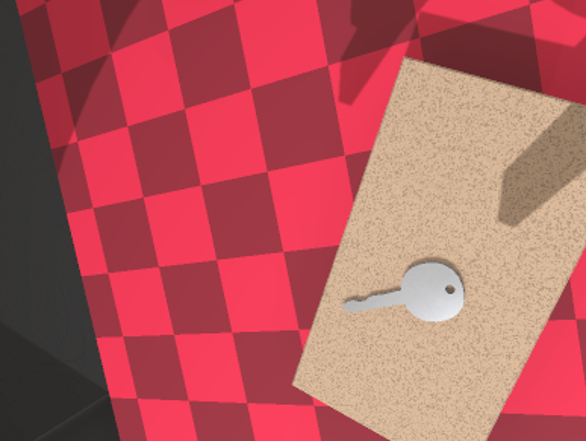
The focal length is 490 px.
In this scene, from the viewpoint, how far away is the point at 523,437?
9.60 inches

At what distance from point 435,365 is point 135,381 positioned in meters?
0.23

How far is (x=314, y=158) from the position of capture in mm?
266

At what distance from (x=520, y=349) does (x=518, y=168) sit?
0.07 meters

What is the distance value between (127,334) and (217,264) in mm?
98

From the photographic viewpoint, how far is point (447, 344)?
21.9cm

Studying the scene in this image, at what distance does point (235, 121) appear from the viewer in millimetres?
283

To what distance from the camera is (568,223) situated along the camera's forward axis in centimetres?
19.1

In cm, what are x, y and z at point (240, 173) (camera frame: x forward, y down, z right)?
(28.7, -2.8, -3.1)

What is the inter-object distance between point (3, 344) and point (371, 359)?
165.4 centimetres

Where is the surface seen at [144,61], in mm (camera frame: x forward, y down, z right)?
(302, -99, -92)

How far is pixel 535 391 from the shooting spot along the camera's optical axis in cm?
23.8

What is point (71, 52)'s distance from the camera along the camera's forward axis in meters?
0.33

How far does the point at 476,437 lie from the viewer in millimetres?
220
